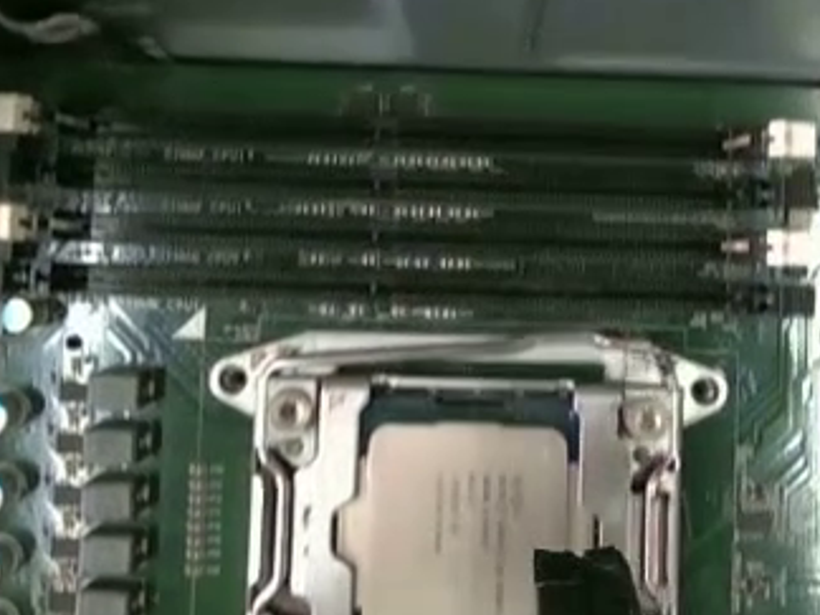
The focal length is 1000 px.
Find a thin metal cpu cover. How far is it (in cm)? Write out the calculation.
Pixel: (418, 461)
Edge pixels: (251, 516), (677, 516)
Apparent span = 677 - 251 = 426 px
True span ≈ 8.2 cm
Distance from the camera = focal length * true span / apparent span = 1000 * 8.2 / 426 = 19.2 cm
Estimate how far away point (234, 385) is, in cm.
19.9
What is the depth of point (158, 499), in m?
0.196
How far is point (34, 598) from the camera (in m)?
0.194
